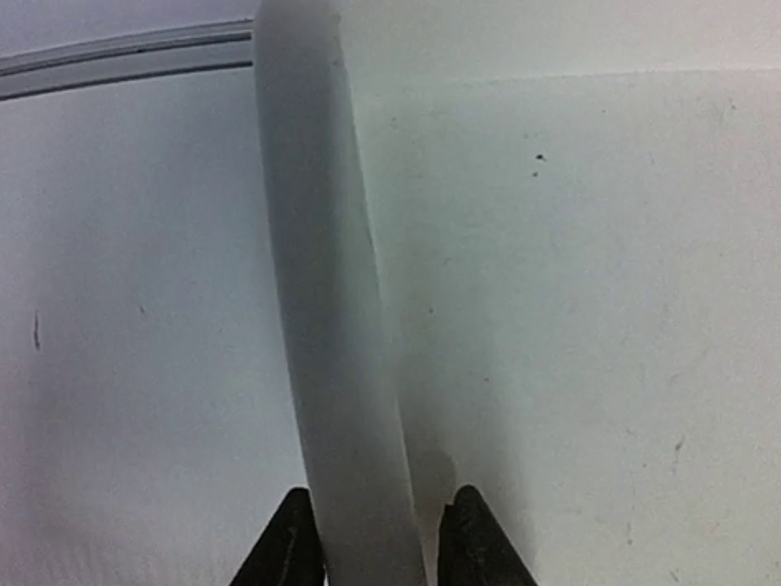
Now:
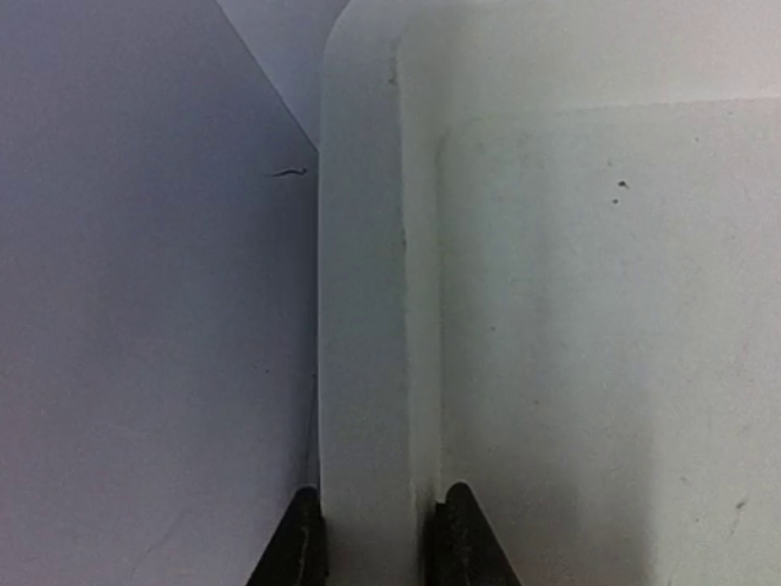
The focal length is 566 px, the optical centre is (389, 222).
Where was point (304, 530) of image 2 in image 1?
on the gripper
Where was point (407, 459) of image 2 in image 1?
moved
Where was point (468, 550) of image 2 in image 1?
on the gripper
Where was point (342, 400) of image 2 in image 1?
moved
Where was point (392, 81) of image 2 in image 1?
moved
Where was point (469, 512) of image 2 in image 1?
on the gripper
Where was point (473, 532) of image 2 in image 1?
on the gripper
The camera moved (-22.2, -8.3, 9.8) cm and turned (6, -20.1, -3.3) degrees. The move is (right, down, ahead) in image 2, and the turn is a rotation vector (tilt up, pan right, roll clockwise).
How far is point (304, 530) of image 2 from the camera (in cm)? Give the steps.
Match in image 1: it moves with the camera, so can't triangulate
Depth by eye ~ 7.6 cm
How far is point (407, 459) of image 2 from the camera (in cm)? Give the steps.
Match in image 1: it moved, so can't triangulate
Depth by eye ~ 8.0 cm
